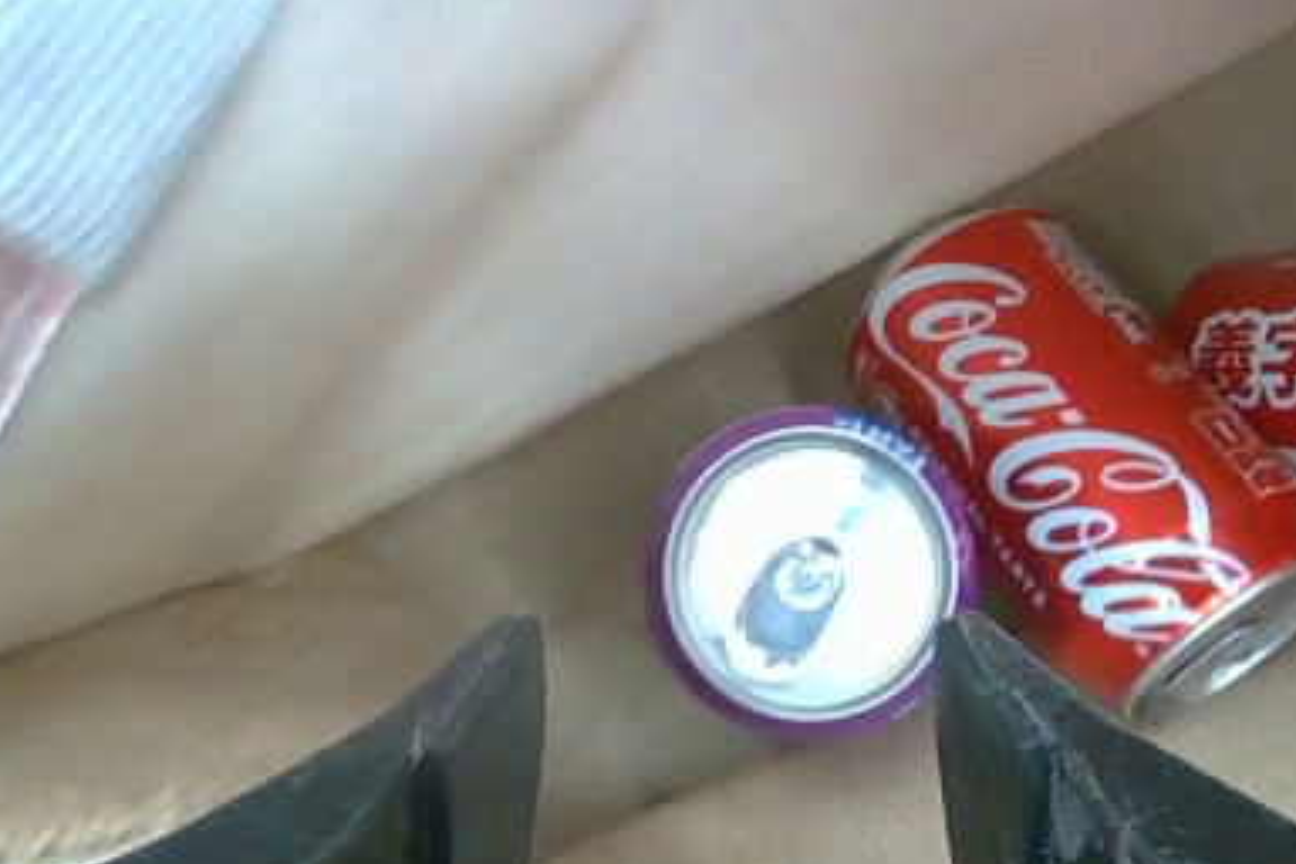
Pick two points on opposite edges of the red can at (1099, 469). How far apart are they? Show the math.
Physical size ≈ 12.0 cm
Edge pixels: (925, 238), (1247, 667)
Apparent size = sqrt((1247 - 925)^2 + (667 - 238)^2) = 536 px
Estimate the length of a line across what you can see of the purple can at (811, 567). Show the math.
Physical size ≈ 6.1 cm
Edge pixels: (760, 724), (862, 417)
Apparent size = sqrt((862 - 760)^2 + (724 - 417)^2) = 324 px
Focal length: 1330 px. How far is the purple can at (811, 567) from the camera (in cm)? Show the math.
Distance from the camera = focal length * physical size / apparent size = 1330 * 6.1 / 324 = 25.0 cm
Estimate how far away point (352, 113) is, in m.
0.173
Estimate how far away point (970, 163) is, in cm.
29.1
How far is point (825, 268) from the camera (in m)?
0.292
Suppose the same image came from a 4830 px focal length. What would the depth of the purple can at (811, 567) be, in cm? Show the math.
Distance from the camera = focal length * physical size / apparent size = 4830 * 6.1 / 324 = 90.9 cm
